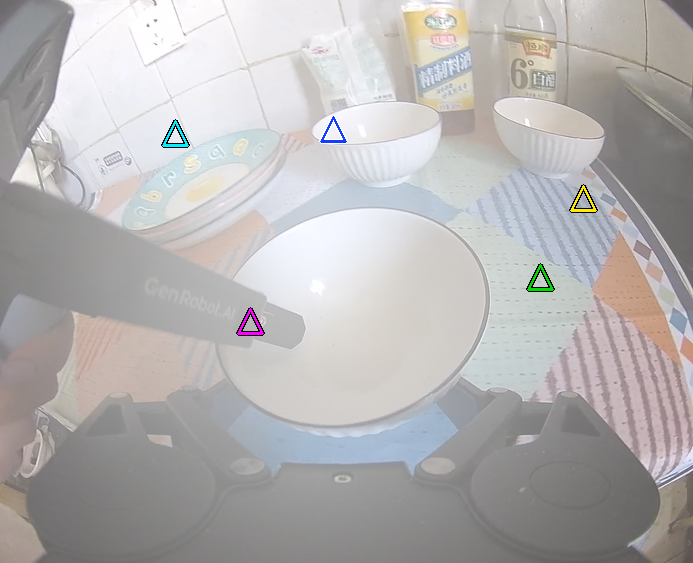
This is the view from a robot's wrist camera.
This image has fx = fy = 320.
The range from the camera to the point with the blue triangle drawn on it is 29 centimetres.
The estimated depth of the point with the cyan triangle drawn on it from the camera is 45 centimetres.
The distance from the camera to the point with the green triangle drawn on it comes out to 19 centimetres.
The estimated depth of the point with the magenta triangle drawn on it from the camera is 11 centimetres.
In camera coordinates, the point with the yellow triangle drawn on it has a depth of 23 centimetres.
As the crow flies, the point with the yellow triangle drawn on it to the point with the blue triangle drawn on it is 25 centimetres.
